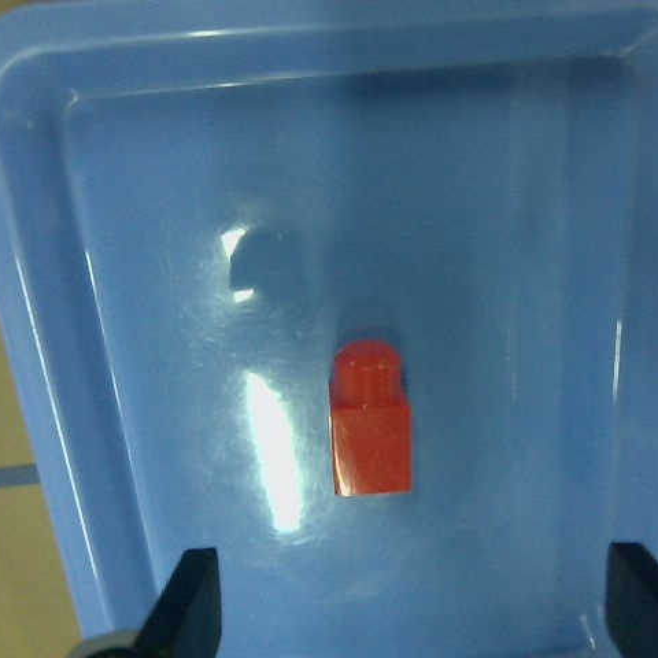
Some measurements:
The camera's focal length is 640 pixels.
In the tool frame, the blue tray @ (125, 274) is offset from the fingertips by 104 mm to the left, 69 mm up and 93 mm forward.
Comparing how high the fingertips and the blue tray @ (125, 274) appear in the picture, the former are lower.
